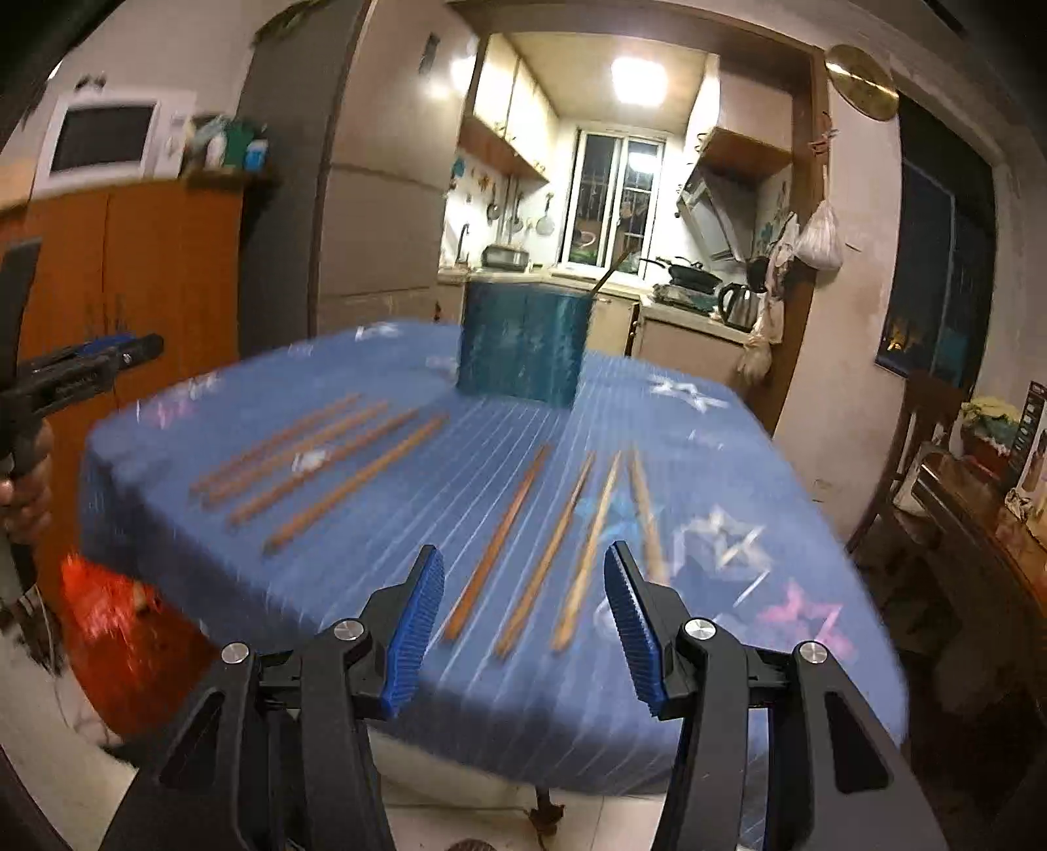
Quick one: is the teal utensil holder near x=524, y=341 under 58 mm wide? Write 1 for yes and 0 for no.
=> 0
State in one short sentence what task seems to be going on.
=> The wooden sticks seem to be getting sorted between the table and the teal container.
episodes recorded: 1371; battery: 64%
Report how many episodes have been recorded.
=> 1371 episodes have been recorded.
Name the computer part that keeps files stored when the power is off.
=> The storage drive
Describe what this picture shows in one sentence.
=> A gripper faces a table with a blue star-patterned cloth, where wooden sticks lie in front of a teal container, with a lit kitchen behind.
